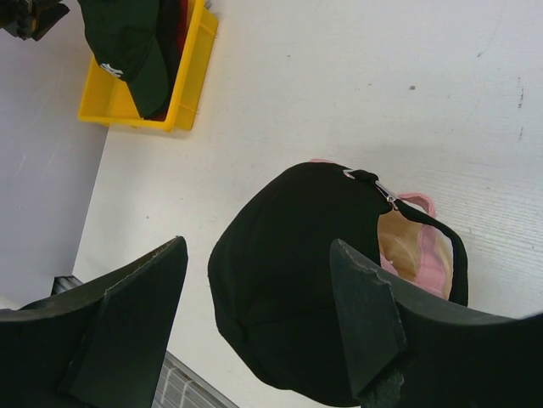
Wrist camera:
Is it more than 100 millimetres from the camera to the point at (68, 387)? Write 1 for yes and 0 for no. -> 0
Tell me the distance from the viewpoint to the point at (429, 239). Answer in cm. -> 21.3
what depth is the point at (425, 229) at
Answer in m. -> 0.215
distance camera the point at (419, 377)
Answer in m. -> 0.063
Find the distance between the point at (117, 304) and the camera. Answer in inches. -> 3.3
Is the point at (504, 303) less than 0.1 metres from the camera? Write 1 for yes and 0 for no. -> 0
